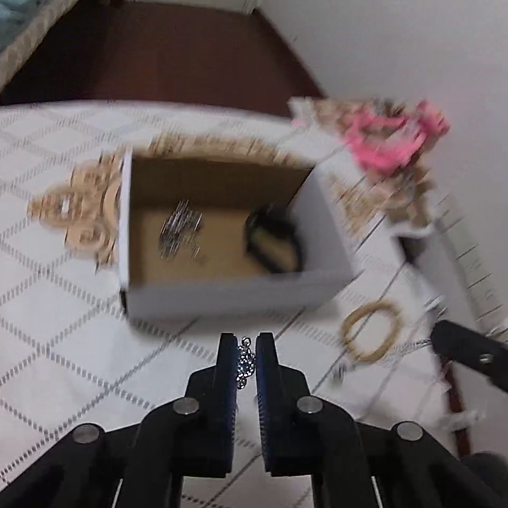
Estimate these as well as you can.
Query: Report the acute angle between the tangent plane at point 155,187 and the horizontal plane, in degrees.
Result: ~85°
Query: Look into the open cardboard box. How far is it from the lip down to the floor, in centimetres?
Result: ~6.9 centimeters
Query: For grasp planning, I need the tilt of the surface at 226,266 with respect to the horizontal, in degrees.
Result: ~1°
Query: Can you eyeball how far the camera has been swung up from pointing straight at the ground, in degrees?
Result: ~36°
